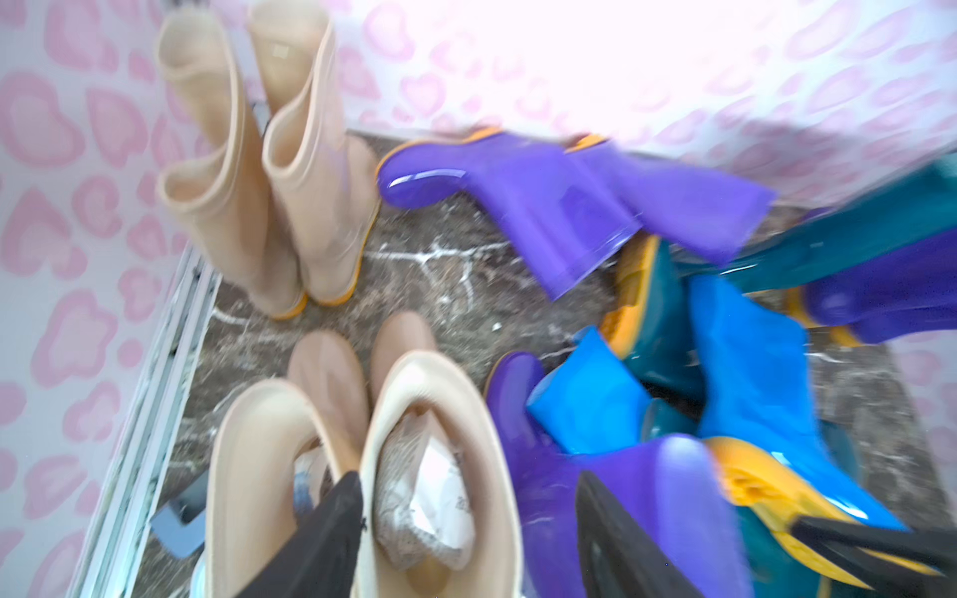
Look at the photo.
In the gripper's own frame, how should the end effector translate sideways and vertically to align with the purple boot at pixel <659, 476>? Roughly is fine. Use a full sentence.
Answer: To center the purple boot at pixel <659, 476> on the tool axis, the gripper moves 4 inches right and 3 inches down.
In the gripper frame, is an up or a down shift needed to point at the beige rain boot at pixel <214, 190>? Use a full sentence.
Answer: To aim directly at the beige rain boot at pixel <214, 190>, the end effector must shift, in its own frame, up.
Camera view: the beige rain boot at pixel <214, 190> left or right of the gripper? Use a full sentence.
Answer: Relative to my fingers, the beige rain boot at pixel <214, 190> is on my left.
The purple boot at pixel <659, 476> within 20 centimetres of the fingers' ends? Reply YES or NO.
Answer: YES
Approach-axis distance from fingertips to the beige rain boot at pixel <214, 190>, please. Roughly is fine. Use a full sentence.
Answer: The forward distance from the fingertips along the approach axis to the beige rain boot at pixel <214, 190> is 5 inches.
